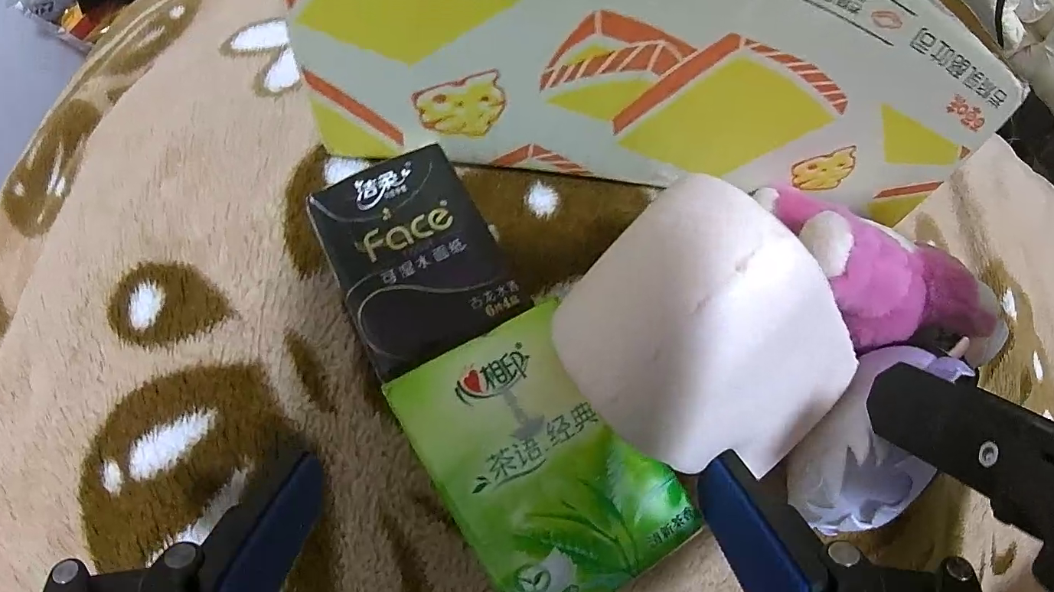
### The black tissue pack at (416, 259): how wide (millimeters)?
Approx. 45 millimeters.

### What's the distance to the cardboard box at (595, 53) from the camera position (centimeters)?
Approx. 10.9 centimeters.

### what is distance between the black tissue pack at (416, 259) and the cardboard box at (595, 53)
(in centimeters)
Approx. 7.5 centimeters.

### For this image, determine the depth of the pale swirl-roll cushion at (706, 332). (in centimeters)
Approx. 8.7 centimeters.

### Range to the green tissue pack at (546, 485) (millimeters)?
Approx. 104 millimeters.

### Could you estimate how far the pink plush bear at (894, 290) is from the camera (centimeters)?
Approx. 10.6 centimeters.

